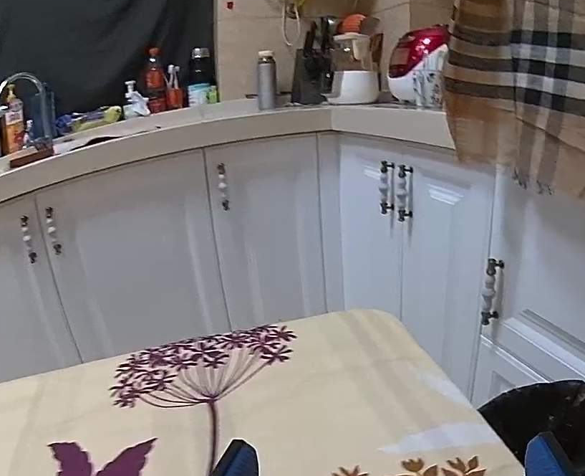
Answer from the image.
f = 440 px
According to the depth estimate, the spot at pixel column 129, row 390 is 34.0 cm from the camera.
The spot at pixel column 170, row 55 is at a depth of 151.2 cm.
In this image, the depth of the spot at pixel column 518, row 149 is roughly 50.7 cm.
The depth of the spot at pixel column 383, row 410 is 27.8 cm.
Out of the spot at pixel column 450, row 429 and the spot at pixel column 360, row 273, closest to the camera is the spot at pixel column 450, row 429.
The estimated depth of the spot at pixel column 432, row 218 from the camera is 81.4 cm.
